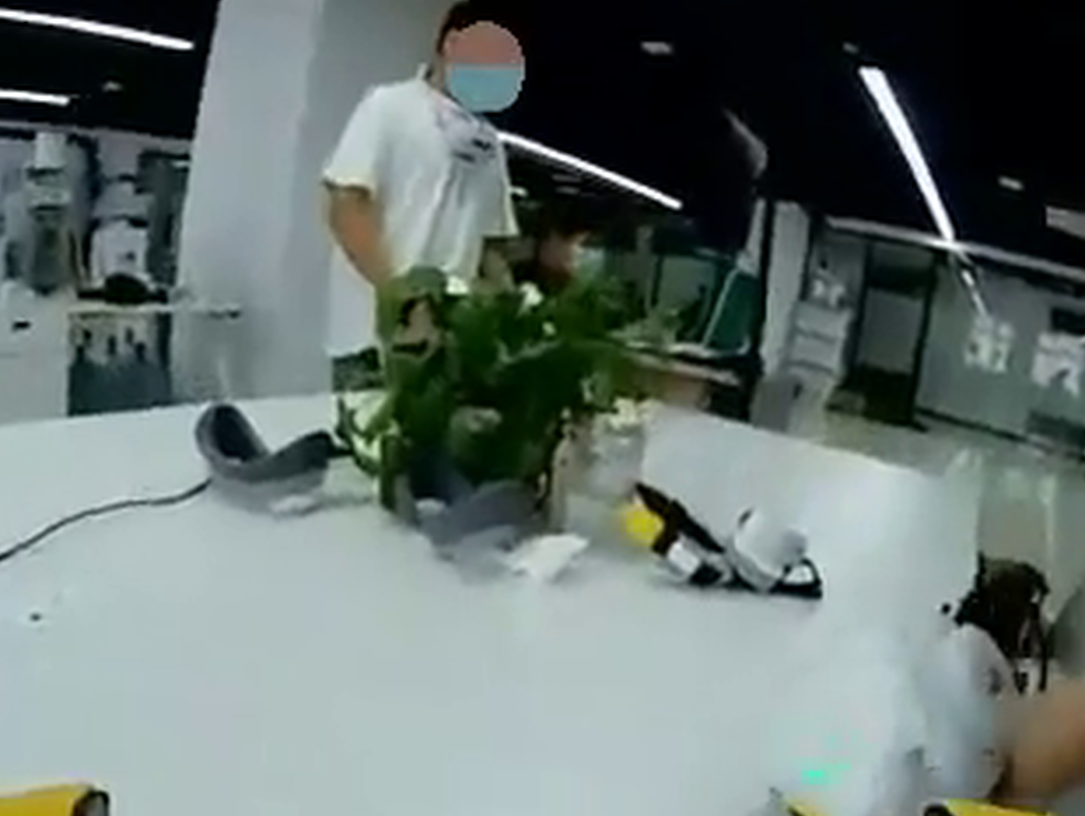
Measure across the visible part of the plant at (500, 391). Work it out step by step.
Physical size: about 26.7 cm
Endpoints: (385, 385), (619, 399)
Apparent size = sqrt((619 - 385)^2 + (399 - 385)^2) = 234 px
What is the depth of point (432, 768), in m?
0.41
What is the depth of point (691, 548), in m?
0.72
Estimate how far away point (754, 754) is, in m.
0.46
